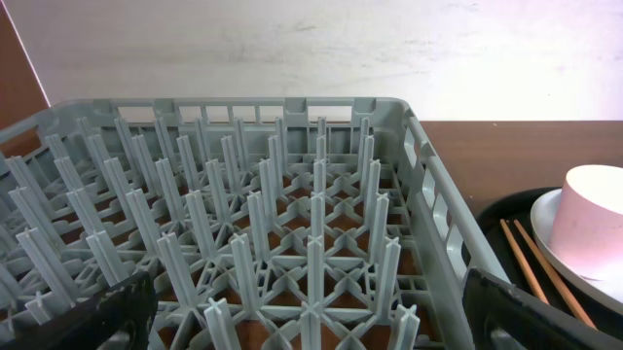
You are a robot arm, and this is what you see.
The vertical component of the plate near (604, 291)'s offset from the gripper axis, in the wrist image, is 142 mm down.
